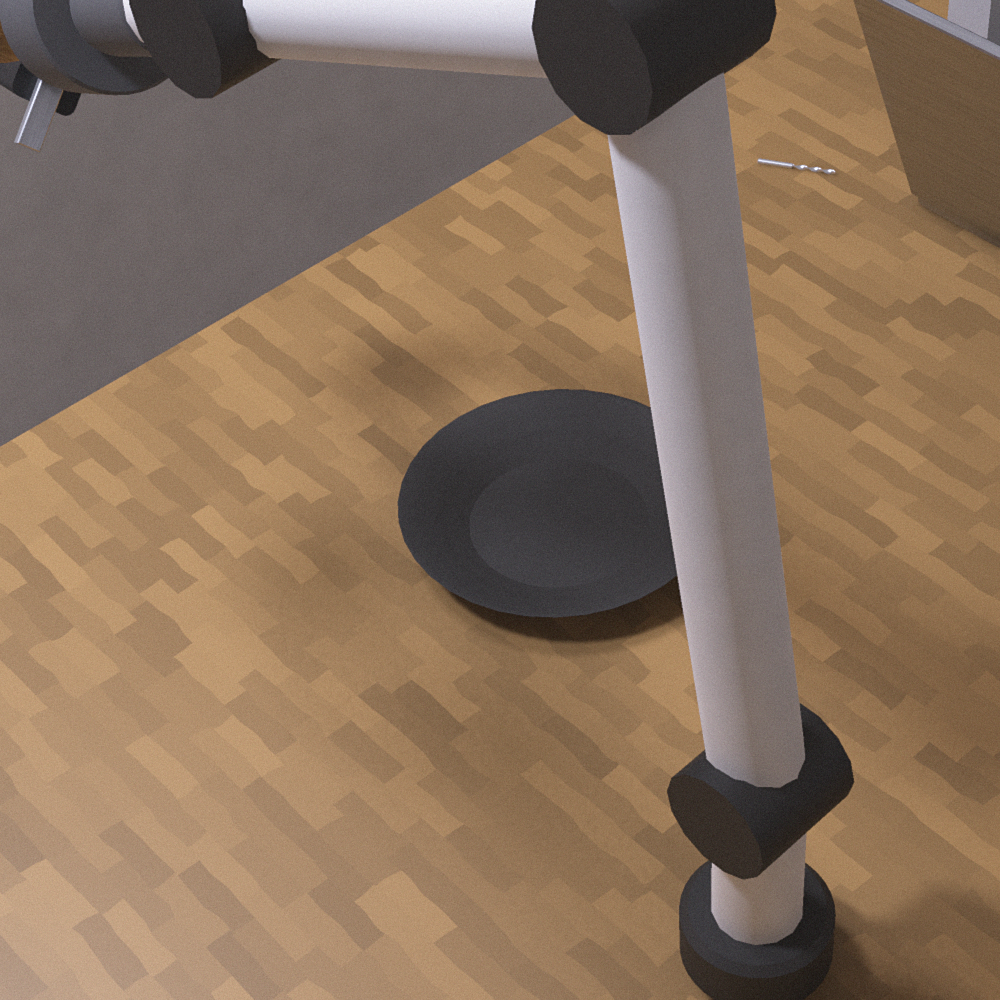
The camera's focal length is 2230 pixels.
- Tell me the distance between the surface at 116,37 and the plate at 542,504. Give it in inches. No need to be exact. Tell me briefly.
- Close to 17 inches.
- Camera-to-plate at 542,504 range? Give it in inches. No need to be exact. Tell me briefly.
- Roughly 48 inches from the viewpoint.
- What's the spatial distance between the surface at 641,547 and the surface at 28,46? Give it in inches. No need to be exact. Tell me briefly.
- Close to 17 inches.
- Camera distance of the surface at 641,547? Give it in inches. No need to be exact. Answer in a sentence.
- Its depth is about 47 inches.
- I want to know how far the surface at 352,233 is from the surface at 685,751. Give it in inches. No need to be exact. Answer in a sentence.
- The distance is about 33 inches.
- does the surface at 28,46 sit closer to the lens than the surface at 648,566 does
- Yes
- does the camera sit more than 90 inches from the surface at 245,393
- No
